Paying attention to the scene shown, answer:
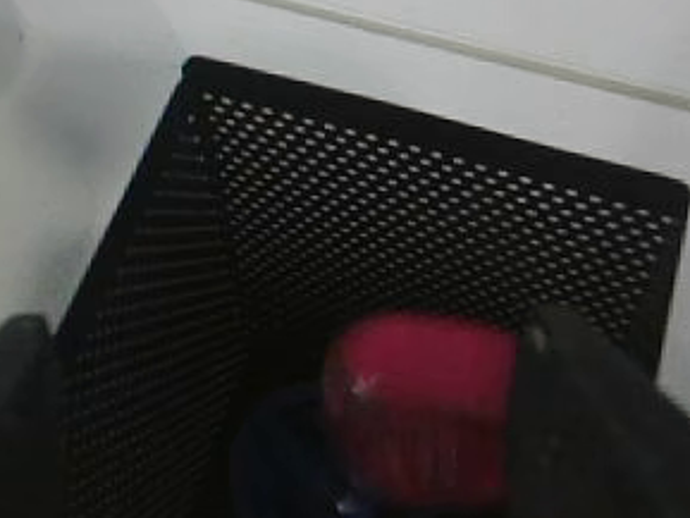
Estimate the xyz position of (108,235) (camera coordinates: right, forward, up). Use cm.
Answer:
(-3.0, 15.1, 0.3)

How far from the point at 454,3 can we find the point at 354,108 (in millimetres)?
151

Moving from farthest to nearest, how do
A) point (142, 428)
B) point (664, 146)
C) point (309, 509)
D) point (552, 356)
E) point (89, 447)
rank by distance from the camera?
point (664, 146) > point (309, 509) > point (142, 428) > point (89, 447) > point (552, 356)

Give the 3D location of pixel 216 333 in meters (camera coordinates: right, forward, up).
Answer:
(-0.023, 0.211, -0.013)

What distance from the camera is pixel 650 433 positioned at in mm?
95

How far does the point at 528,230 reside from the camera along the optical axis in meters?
0.171

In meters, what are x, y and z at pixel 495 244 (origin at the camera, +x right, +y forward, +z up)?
(0.022, 0.178, 0.002)

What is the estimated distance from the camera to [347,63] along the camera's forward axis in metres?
0.294

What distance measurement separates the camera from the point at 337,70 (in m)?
0.294

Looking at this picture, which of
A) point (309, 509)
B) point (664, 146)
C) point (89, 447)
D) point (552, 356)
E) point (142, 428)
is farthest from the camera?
point (664, 146)

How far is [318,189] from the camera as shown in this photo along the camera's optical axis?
18.1cm

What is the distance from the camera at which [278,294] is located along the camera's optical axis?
217 mm

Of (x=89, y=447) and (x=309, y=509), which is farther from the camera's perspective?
(x=309, y=509)

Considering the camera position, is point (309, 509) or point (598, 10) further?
point (598, 10)

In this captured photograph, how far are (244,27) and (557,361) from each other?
0.691 ft

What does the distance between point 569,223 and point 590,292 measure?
0.019 meters

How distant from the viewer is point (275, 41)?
11.73 inches

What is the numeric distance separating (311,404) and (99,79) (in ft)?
0.367

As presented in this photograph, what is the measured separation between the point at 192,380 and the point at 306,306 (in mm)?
26

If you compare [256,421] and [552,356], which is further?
[256,421]

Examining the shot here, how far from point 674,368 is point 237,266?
10.1 centimetres

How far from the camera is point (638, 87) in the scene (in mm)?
289

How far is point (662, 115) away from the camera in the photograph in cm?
28.5
